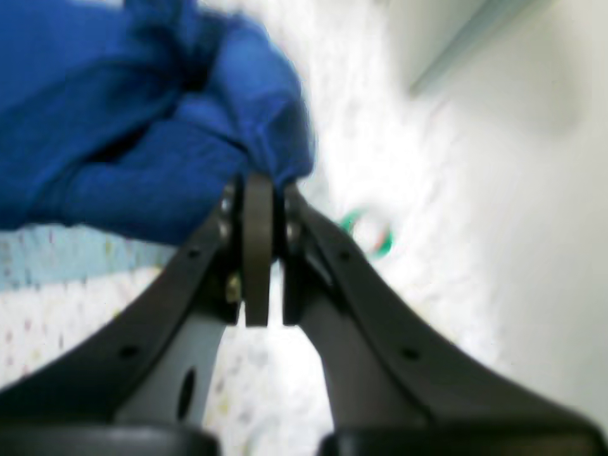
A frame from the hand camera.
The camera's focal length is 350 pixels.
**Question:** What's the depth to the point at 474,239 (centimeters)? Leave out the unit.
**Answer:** 36

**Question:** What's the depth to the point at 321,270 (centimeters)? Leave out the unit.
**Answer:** 8

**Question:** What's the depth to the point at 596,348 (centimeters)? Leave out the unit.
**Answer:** 36

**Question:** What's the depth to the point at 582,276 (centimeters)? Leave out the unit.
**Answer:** 36

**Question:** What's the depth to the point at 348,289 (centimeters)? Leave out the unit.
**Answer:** 7

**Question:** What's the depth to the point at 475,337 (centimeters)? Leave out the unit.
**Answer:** 35

